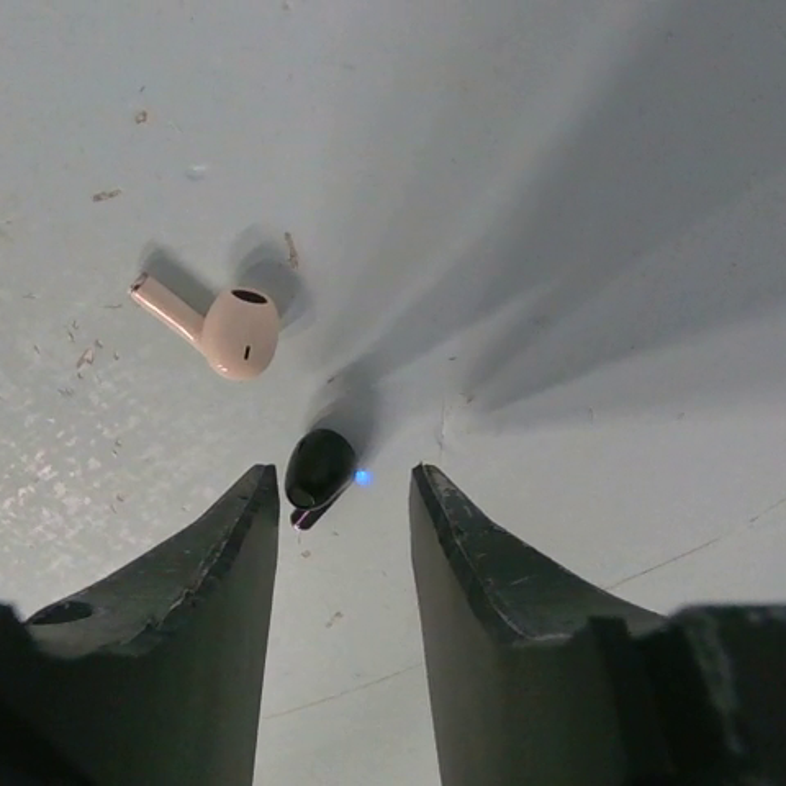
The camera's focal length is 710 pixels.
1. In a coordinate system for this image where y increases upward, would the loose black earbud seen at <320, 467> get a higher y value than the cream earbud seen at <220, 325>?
No
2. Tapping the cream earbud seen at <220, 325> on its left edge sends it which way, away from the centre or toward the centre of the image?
Toward the centre
